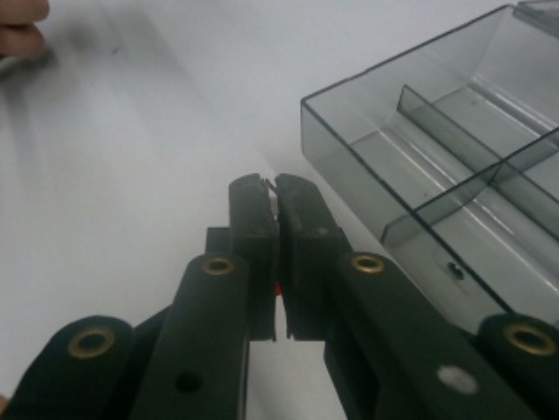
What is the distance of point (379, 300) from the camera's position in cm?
6.4

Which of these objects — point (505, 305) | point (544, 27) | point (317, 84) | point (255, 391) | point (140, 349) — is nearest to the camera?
point (140, 349)

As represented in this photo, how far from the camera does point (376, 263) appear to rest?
0.075 meters

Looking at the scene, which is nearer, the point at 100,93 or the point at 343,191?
the point at 343,191

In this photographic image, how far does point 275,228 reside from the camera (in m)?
0.083

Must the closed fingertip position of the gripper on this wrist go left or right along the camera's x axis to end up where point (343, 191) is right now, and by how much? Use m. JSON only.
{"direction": "right", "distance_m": 0.030}

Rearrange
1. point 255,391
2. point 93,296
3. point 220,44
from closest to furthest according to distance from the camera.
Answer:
point 255,391 → point 93,296 → point 220,44

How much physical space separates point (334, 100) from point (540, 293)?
114 millimetres

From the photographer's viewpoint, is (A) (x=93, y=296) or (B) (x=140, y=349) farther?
(A) (x=93, y=296)

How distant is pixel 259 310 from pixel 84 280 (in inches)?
4.96

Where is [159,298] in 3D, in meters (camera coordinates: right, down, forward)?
(-0.053, 0.039, 0.164)

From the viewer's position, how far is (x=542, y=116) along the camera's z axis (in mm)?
211

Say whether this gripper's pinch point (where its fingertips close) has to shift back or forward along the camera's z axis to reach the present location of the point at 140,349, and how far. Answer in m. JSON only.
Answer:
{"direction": "back", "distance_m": 0.056}

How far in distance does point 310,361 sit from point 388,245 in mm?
56

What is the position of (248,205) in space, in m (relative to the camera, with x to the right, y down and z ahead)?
(-0.007, -0.001, 0.091)

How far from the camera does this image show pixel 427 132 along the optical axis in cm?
20.9

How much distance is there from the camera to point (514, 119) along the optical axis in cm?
21.4

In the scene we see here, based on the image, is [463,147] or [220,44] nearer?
[463,147]

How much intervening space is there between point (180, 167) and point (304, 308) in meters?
0.146

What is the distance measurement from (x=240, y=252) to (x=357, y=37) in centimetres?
23.0

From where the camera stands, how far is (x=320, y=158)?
175mm

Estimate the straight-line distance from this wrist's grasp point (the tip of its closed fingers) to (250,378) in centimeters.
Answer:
6.7

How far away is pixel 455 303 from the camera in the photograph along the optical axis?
13.6 cm

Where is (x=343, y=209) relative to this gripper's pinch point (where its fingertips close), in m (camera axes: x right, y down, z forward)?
(0.033, -0.007, 0.074)

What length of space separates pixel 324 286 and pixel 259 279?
0.013 metres

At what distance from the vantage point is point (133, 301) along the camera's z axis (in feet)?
0.537

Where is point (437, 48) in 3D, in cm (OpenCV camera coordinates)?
(7.4, -7.6, 18.7)
